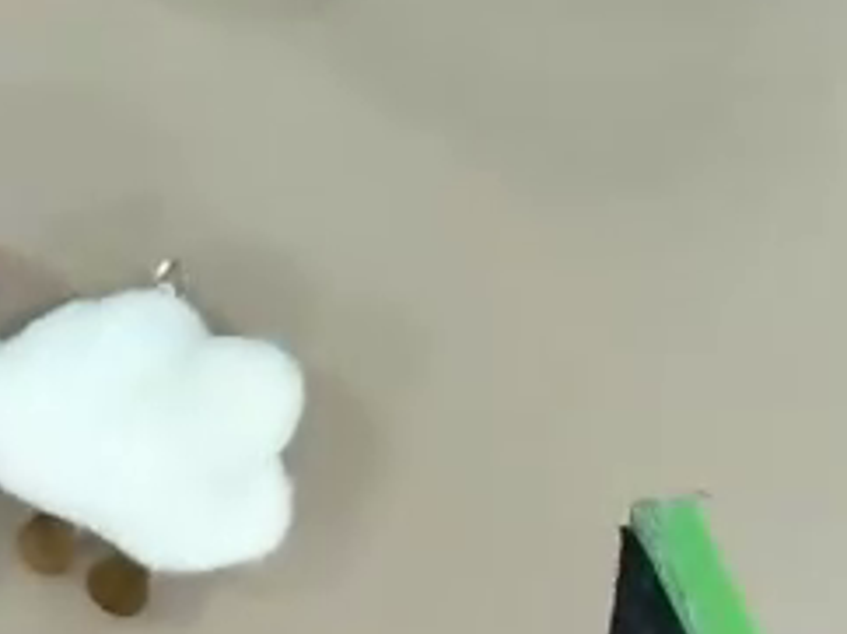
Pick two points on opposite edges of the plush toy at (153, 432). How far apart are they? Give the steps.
Physical span ~ 8.7 cm
Edges: (10, 492), (300, 371)
Apparent span = sqrt((300 - 10)**2 + (492 - 371)**2) = 314 px
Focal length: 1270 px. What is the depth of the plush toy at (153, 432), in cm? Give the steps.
Depth = focal length * physical span / apparent span = 1270 * 8.7 / 314 = 35.2 cm
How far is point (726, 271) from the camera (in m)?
0.370
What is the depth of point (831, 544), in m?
0.351
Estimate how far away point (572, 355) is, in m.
0.368
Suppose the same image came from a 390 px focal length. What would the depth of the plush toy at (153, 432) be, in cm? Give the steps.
Depth = focal length * physical span / apparent span = 390 * 8.7 / 314 = 10.8 cm
